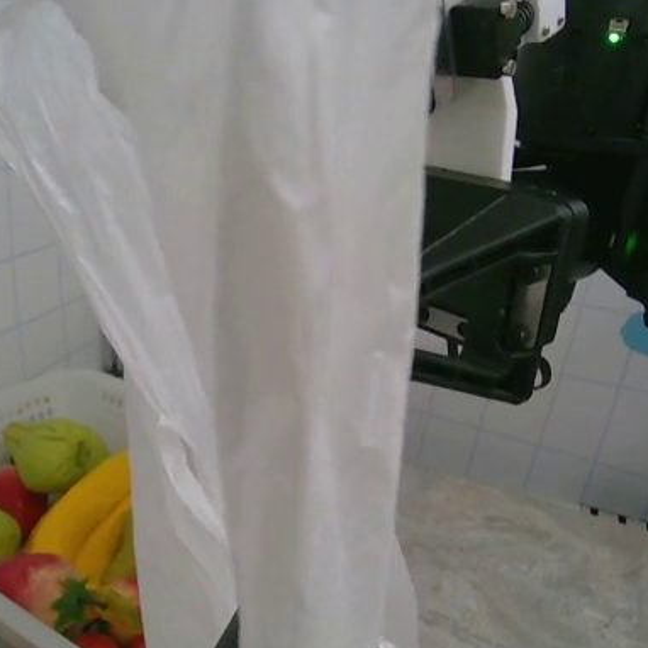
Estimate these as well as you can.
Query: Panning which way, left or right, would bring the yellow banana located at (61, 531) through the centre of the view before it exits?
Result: left
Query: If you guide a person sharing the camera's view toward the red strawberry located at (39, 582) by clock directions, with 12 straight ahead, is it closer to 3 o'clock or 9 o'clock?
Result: 9 o'clock
